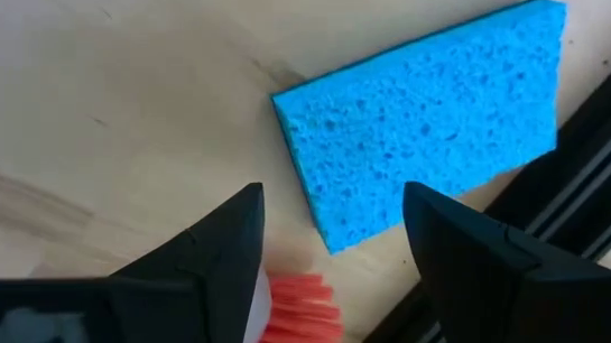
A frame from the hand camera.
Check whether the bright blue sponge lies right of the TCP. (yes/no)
Yes.
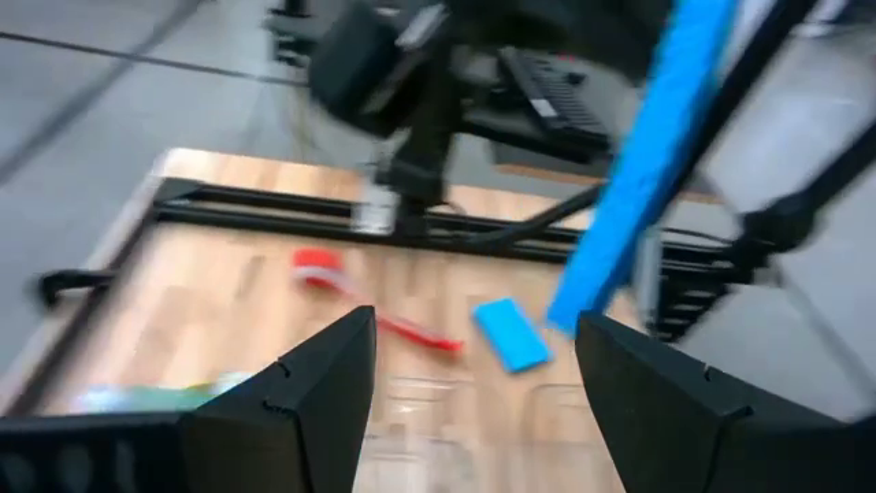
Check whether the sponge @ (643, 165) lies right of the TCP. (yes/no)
Yes.
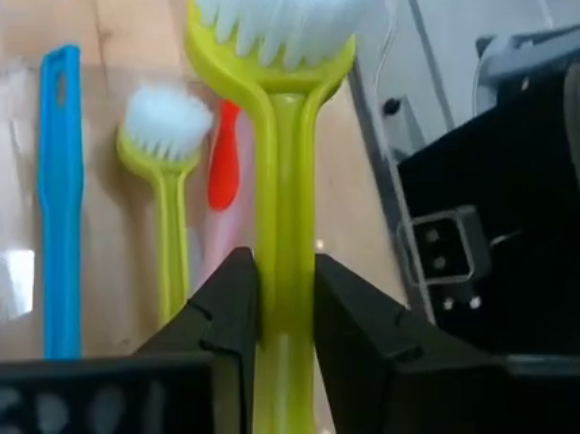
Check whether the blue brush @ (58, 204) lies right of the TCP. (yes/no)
No.
